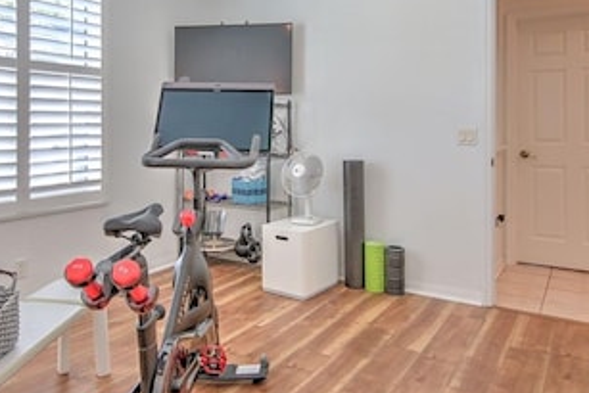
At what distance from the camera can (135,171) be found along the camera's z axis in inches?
158

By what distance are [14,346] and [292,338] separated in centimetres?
162

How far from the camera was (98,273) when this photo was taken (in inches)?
48.9

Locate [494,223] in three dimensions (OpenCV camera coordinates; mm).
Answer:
(1299, 156, 3700)

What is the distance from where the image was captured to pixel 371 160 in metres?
3.99

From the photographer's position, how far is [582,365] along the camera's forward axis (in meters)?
2.82

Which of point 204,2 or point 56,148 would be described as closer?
point 56,148

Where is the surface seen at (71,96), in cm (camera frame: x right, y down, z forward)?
(-153, -69, 337)

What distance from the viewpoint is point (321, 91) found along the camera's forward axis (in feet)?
13.5

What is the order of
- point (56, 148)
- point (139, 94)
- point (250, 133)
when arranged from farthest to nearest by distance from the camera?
1. point (139, 94)
2. point (56, 148)
3. point (250, 133)

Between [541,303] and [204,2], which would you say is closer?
[541,303]

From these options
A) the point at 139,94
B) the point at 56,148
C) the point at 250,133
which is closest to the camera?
the point at 250,133

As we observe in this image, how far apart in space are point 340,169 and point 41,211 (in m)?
2.19

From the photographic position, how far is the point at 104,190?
146 inches

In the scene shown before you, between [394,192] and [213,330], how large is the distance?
209cm

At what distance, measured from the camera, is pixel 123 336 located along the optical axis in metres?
2.91

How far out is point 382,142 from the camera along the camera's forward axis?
393cm

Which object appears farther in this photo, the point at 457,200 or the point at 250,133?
the point at 457,200

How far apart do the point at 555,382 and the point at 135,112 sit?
315 centimetres

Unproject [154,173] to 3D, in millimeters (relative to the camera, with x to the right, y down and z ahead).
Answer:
(-1171, -201, 4193)

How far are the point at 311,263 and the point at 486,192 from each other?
1242mm

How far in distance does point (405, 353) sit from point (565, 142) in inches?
107

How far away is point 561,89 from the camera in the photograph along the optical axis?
15.0 ft
